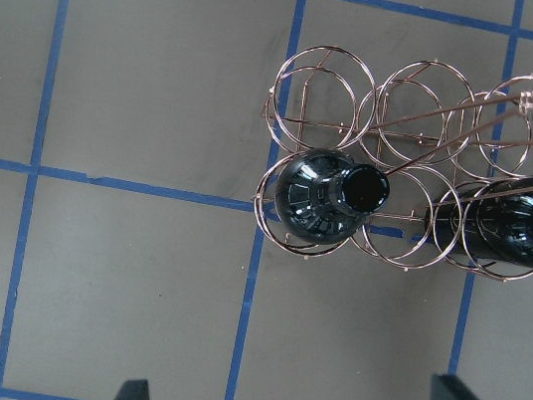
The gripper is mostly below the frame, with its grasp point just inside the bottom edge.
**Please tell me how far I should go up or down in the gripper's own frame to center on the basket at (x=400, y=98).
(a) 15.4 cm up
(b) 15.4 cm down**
(a)

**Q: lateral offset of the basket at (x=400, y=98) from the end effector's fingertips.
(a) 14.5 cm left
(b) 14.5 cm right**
(b)

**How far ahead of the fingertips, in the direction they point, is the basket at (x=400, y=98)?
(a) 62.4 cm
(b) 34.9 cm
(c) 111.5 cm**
(b)

